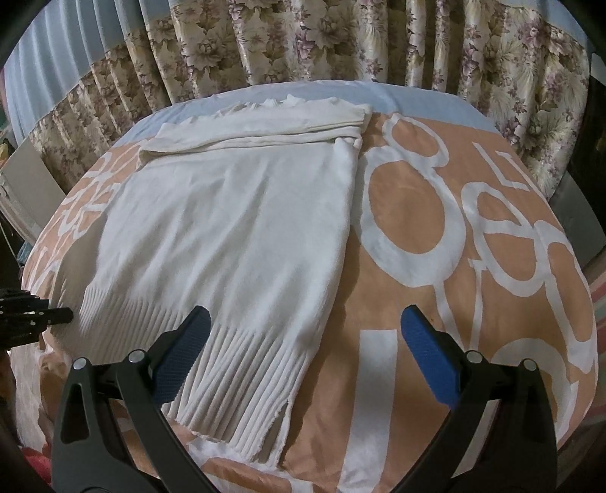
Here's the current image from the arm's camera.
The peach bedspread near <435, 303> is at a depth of 15.3cm.
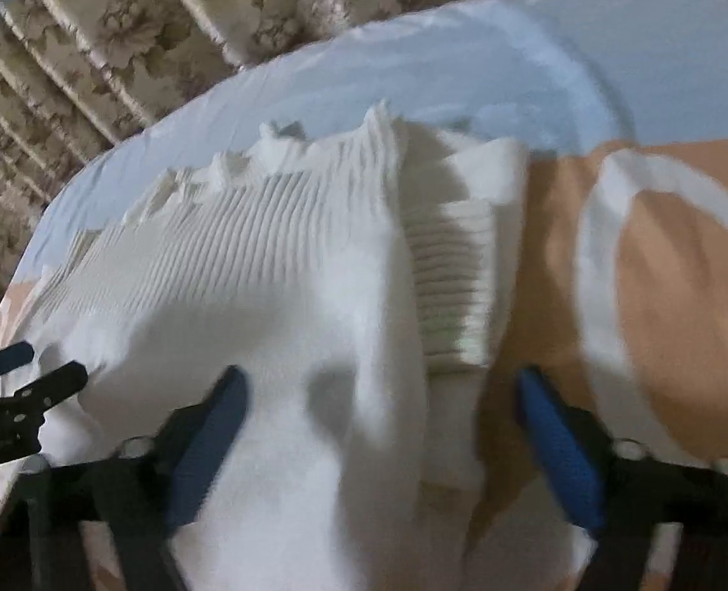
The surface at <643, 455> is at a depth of 6.4cm.
